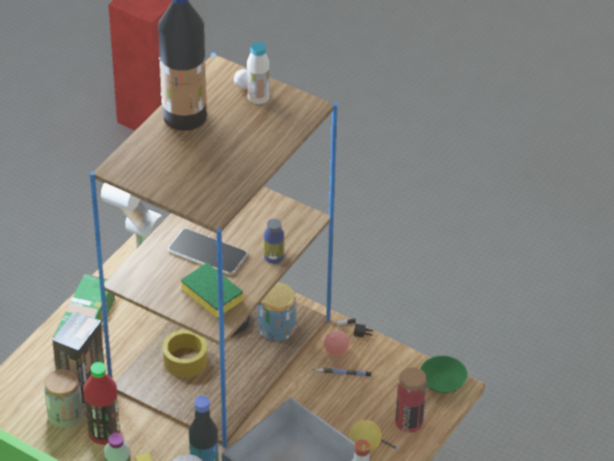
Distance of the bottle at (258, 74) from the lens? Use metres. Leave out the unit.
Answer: 3.85
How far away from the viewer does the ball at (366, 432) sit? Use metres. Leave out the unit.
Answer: 4.05
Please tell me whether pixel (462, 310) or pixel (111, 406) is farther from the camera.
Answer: pixel (462, 310)
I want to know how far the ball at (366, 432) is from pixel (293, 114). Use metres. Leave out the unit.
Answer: 0.69
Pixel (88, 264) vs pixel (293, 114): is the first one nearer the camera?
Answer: No
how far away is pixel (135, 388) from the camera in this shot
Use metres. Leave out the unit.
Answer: 4.19
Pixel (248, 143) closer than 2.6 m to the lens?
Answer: No
